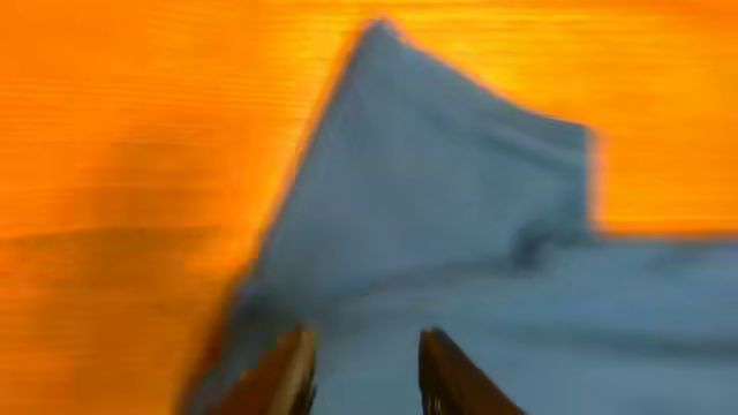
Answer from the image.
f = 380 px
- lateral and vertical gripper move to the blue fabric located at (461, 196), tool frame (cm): 5.5 right, then 2.1 down
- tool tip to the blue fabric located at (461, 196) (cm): 14.9
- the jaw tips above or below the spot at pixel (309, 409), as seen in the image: above
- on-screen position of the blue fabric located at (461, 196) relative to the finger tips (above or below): above
